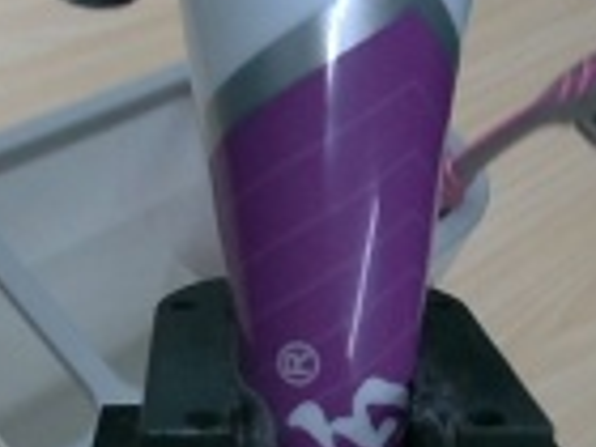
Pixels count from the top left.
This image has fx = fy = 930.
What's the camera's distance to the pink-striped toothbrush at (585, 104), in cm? 19.0 cm
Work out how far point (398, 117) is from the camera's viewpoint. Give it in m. 0.080 m
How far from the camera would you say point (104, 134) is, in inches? 8.6 in
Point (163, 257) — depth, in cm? 26.1 cm
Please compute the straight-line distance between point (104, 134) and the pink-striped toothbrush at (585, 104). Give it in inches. 4.2 in
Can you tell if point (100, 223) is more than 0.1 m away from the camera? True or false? True
